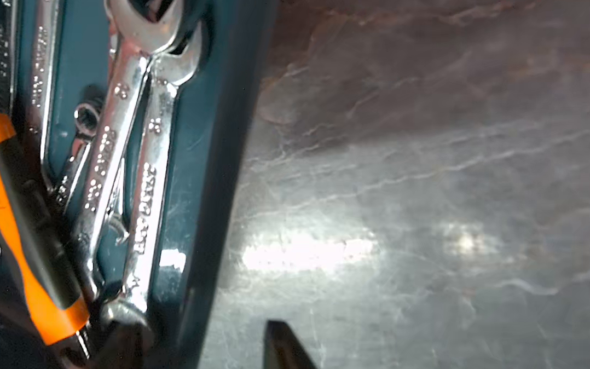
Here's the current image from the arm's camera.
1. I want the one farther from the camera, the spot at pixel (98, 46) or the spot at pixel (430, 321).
The spot at pixel (430, 321)
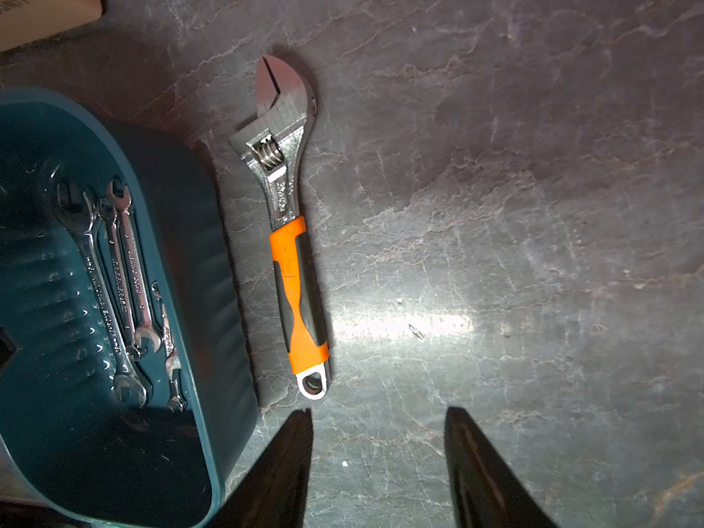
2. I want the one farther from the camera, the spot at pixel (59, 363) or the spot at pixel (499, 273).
The spot at pixel (59, 363)
